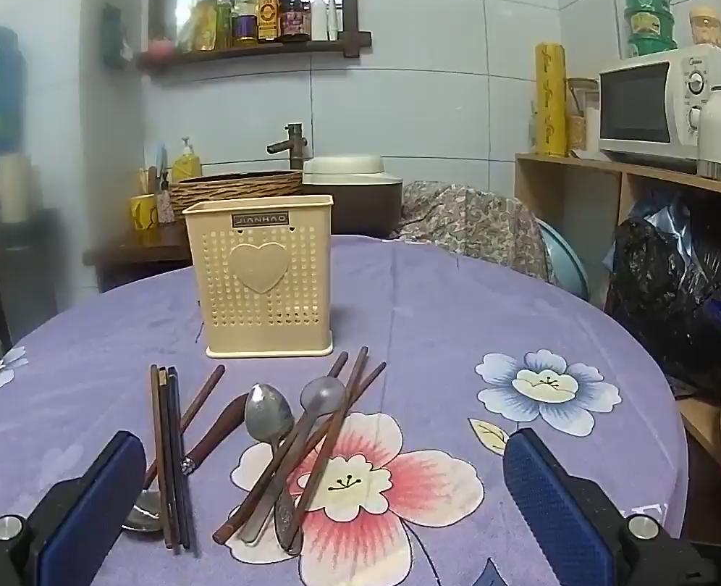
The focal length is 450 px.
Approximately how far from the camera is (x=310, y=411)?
0.328 metres

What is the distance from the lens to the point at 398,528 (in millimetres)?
237

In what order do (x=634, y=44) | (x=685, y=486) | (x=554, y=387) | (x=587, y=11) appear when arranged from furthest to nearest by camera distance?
(x=587, y=11) > (x=634, y=44) > (x=554, y=387) > (x=685, y=486)

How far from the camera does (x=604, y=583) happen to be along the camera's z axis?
0.056 meters

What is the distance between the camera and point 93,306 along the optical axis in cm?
58.6

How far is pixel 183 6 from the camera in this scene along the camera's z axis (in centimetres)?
122.3

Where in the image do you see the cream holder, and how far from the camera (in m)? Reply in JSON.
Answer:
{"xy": [261, 274], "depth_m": 0.417}

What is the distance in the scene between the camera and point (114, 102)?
3.683ft

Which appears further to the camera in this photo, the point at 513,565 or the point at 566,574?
the point at 513,565

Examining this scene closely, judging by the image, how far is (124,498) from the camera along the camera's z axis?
0.084 m

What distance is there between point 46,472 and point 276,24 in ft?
4.420

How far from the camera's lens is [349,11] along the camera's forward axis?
4.064 feet

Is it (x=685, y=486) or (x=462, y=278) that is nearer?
(x=685, y=486)

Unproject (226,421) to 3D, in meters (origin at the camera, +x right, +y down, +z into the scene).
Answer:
(-0.103, 0.099, 0.324)

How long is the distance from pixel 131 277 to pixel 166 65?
742 millimetres

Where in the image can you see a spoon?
[145,510]

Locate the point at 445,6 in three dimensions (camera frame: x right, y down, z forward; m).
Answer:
(0.307, -0.970, 1.267)

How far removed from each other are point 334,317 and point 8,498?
41.1 centimetres

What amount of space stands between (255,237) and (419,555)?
0.303 metres
